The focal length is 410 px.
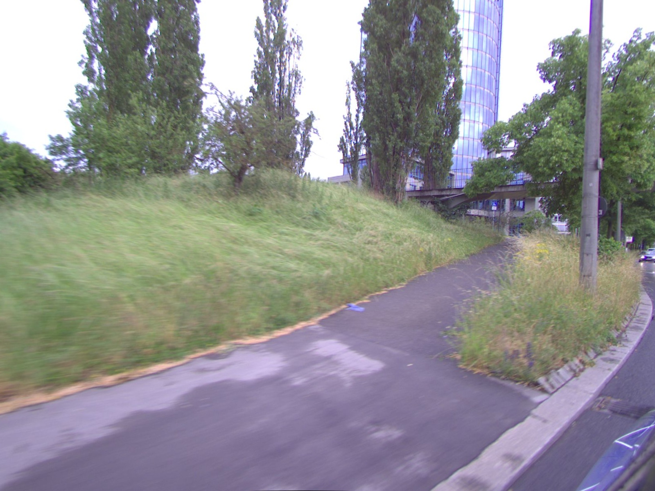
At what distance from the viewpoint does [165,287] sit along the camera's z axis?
548cm

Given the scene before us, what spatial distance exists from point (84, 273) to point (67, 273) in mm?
269

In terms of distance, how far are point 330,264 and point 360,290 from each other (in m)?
0.95

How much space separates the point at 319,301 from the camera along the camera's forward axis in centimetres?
709

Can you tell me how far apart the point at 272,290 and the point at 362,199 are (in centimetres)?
1348

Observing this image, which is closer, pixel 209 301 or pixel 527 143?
pixel 209 301

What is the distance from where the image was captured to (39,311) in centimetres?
401

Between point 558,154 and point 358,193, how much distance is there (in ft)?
28.1

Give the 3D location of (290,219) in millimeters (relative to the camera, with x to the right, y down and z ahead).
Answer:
(-1102, -760, 12100)

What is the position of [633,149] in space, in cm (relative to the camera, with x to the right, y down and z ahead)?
(1166, -354, 1625)

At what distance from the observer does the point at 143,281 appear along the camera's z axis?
5.55 metres

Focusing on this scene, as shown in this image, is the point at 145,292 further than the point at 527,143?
No

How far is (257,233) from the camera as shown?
32.2 ft

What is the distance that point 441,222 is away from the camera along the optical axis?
21.6 meters

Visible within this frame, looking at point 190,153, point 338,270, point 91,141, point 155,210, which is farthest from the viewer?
point 91,141

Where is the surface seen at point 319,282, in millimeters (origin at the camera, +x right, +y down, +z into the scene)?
(-155, 638, 7224)

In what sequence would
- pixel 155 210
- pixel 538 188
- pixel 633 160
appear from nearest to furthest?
pixel 155 210 < pixel 633 160 < pixel 538 188

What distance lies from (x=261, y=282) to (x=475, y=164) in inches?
713

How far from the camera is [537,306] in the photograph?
5541mm

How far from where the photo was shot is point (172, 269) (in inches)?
226

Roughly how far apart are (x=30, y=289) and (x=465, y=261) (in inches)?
533

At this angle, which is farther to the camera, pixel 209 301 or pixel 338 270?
pixel 338 270

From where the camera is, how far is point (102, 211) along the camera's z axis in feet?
33.0
